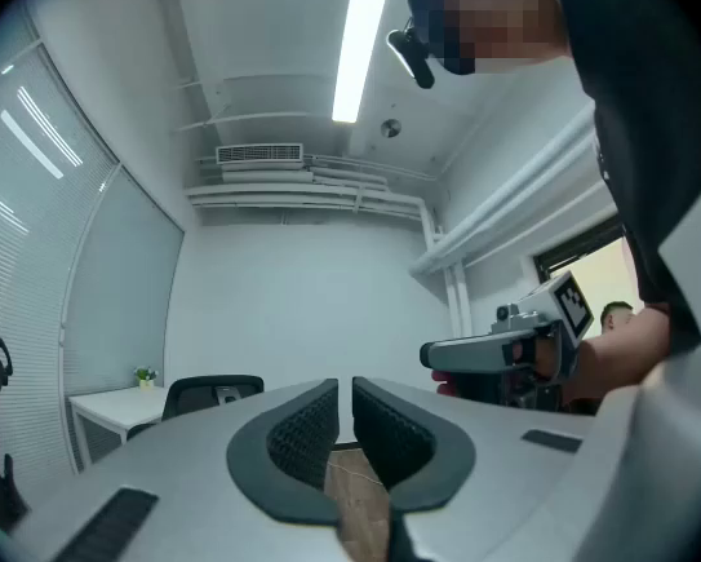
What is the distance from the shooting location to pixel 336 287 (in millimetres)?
2197

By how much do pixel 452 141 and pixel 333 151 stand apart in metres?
1.470

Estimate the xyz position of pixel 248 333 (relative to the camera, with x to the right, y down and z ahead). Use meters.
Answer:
(-1.074, 0.553, 1.859)

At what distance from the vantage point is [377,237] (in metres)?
2.519

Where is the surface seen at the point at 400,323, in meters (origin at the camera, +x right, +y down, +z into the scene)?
(0.591, 0.497, 2.208)

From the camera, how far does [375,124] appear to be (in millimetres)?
1846

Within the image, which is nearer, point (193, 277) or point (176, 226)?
point (176, 226)

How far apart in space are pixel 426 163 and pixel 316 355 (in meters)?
2.736

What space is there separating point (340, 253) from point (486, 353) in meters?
2.251

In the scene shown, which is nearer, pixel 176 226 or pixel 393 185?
pixel 176 226

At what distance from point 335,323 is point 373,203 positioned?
147.8 centimetres

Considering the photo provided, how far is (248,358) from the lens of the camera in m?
1.781

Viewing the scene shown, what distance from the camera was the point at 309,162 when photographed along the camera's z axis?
1.998 metres

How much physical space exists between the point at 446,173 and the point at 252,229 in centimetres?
257.5

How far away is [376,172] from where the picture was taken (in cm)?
230.2

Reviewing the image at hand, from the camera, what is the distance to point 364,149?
2134mm

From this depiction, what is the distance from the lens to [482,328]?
176.4 cm

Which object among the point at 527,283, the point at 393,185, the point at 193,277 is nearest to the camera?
the point at 527,283

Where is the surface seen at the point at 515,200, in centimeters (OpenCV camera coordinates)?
(120.5, -59.7, 113.0)

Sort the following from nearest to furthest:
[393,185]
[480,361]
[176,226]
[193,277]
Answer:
[480,361] → [176,226] → [193,277] → [393,185]

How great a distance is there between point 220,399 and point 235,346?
5.371 ft

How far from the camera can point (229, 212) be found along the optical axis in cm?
225.5

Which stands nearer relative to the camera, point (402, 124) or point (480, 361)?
point (480, 361)
